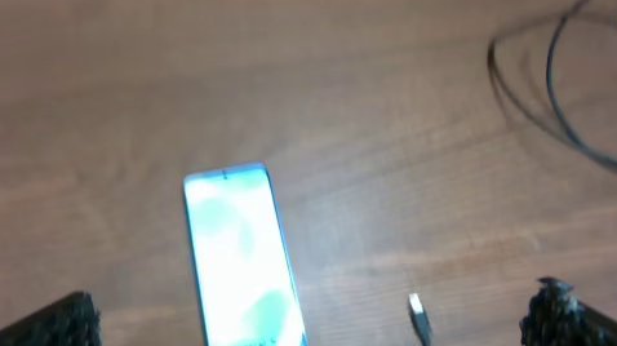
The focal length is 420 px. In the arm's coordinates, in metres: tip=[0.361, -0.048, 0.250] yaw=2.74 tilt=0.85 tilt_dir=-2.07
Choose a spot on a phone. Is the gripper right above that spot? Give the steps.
Phone: pixel (252, 315)
Going straight down, the gripper lands at: (261, 331)
Offset right in the picture: about -0.008 m
Offset up in the picture: about 0.012 m
Picture right, in the arm's axes = (cos(yaw), sin(yaw)) = (cos(2.74), sin(2.74)) = (-0.920, 0.391)
Picture up, in the arm's axes = (-sin(yaw), cos(yaw)) = (-0.391, -0.920)
Move = offset right * picture right + offset up * picture up = -0.008 * (-0.920, 0.391) + 0.012 * (-0.391, -0.920) = (0.003, -0.014) m
Target = tip + move = (0.361, -0.048) + (0.003, -0.014) = (0.364, -0.062) m
Distance to move = sqrt(0.003^2 + (-0.014)^2) = 0.014 m
Lined up (within 0.02 m)? 0.014 < 0.02, so yes
